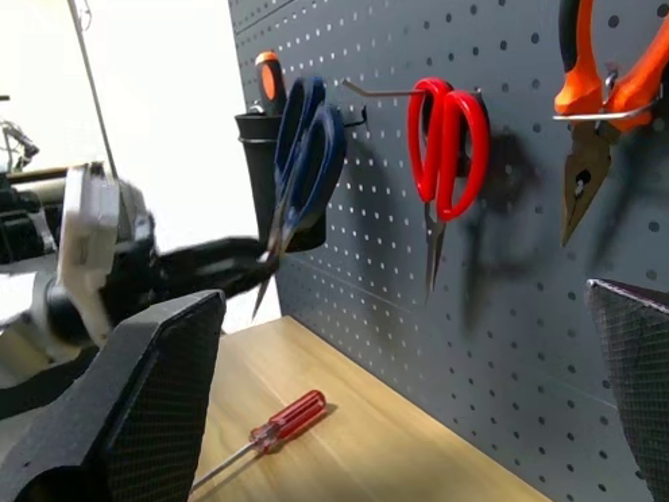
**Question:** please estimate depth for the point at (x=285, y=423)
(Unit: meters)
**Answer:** The depth is 0.492 metres.

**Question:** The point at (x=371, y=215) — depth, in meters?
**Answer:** That's 0.517 metres.

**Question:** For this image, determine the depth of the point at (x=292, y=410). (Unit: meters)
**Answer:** I'd say 0.500 metres.

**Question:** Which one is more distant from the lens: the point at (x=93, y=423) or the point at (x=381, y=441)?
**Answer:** The point at (x=381, y=441), I'd say.

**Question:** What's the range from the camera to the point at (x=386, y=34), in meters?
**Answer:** Maybe 0.423 metres.

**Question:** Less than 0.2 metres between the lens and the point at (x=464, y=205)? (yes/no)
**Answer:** No.

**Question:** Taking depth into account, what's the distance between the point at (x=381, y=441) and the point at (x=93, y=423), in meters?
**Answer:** About 0.438 metres apart.

